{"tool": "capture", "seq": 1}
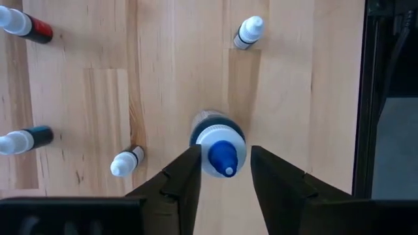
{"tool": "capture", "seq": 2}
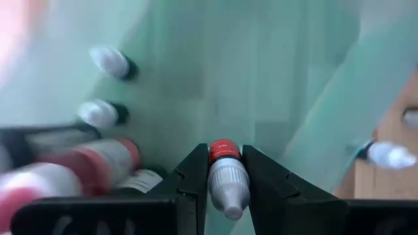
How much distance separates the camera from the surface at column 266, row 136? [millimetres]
about 182 millimeters

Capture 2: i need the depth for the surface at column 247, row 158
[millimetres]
about 92 millimeters

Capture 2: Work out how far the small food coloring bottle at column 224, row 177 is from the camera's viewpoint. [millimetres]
about 79 millimeters

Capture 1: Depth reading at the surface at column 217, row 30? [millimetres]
about 196 millimeters

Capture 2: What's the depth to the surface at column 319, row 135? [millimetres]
about 182 millimeters

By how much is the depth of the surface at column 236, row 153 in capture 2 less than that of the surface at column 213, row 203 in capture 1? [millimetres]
118 millimeters

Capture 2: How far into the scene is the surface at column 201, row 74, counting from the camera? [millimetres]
about 181 millimeters

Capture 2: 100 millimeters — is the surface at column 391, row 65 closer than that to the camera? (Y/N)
N

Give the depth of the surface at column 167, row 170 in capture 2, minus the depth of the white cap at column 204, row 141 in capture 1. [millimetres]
72 millimeters

